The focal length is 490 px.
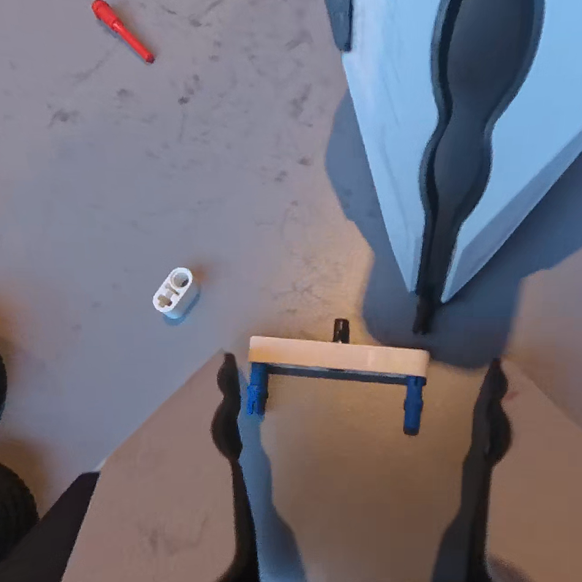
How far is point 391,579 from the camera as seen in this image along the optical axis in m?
0.129

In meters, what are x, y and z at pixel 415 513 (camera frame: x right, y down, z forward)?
(0.038, 0.067, 0.134)

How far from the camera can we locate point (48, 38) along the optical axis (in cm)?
21.0

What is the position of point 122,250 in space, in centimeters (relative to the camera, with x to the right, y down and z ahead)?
(-5.3, -0.9, 17.9)

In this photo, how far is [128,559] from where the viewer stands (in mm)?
71

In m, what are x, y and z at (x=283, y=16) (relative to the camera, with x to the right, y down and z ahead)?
(0.001, -0.089, 0.198)

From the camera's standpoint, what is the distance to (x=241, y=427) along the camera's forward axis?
153 mm

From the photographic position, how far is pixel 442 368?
148 millimetres

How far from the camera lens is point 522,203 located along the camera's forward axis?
0.415ft

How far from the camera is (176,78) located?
19.7 centimetres

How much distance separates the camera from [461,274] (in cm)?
14.1

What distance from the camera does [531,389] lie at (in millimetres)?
103
